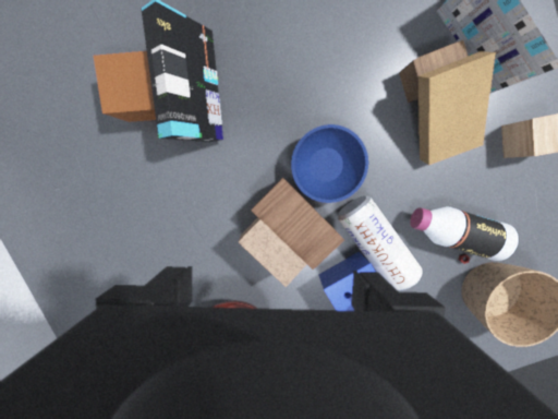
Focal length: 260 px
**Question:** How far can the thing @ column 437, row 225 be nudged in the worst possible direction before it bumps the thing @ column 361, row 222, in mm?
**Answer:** 23mm

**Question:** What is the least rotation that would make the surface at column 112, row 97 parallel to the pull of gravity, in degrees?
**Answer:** 90 deg

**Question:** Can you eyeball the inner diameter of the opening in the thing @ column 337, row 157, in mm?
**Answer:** 94mm

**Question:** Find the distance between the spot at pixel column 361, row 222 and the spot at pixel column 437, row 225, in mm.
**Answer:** 104mm

